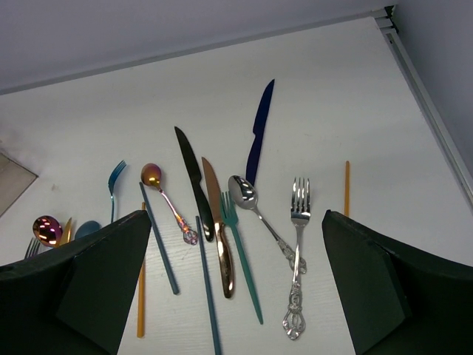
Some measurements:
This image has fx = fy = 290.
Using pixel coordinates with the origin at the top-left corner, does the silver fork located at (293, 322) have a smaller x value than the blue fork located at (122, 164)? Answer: no
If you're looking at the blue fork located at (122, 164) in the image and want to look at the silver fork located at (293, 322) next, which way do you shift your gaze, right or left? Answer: right
